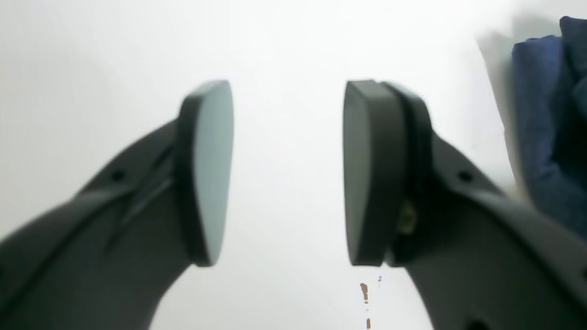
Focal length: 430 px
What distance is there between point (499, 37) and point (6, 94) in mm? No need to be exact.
306 mm.

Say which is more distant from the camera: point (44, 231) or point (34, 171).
Point (34, 171).

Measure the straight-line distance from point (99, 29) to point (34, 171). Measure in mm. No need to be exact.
84 mm.

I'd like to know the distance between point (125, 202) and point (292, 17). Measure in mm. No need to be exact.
213 mm.

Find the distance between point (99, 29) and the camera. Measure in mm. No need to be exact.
239 mm.

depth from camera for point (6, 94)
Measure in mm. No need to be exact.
222 mm.

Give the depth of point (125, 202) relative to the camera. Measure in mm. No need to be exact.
79 mm.

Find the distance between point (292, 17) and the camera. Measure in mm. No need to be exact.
265 mm.

